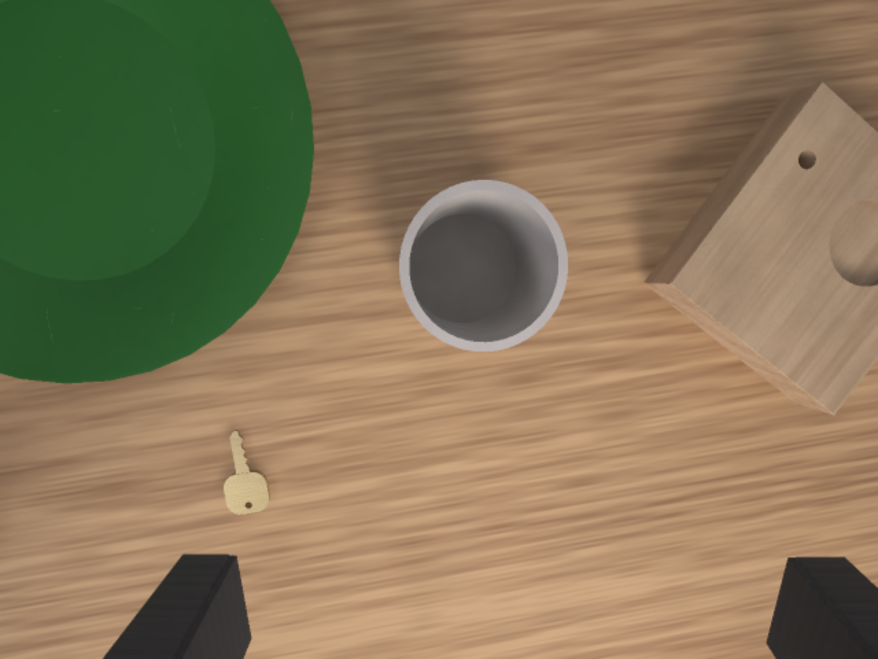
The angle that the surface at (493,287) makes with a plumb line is 90 deg.
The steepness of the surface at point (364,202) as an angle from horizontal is 0 deg.
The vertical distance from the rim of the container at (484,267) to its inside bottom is 73 millimeters.
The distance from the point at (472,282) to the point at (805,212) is 179 millimeters.
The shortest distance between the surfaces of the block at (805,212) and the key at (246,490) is 244 millimeters.
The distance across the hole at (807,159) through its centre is 10 millimeters.
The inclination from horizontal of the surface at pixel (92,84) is 0 deg.
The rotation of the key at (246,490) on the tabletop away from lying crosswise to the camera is 82 deg.
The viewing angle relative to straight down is 8 deg.
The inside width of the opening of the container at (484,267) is 63 millimeters.
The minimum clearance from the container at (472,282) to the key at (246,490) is 120 millimeters.
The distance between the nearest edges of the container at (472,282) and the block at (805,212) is 71 millimeters.
